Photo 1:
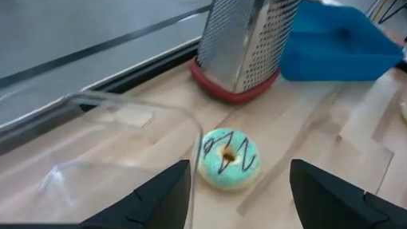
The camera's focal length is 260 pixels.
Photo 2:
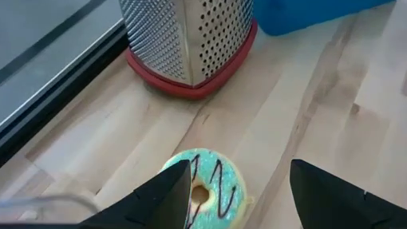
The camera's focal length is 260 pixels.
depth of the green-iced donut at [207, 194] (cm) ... 21.9
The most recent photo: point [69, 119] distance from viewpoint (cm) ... 28.3
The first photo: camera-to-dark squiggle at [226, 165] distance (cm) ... 29.9
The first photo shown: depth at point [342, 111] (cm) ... 44.2
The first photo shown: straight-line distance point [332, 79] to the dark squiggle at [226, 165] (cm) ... 32.3
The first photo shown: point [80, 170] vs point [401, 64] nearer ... point [80, 170]
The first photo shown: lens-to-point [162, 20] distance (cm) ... 223.4
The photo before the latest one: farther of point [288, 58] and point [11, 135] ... point [288, 58]
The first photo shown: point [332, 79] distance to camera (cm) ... 49.2
